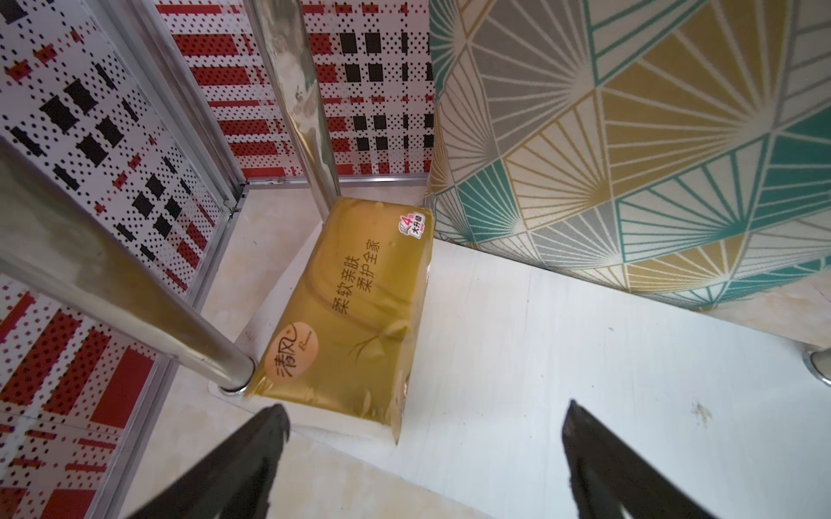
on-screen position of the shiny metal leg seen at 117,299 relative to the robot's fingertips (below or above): above
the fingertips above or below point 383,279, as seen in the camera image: below
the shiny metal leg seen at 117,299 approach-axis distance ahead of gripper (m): 0.043
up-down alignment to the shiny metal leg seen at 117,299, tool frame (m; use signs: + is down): -0.015
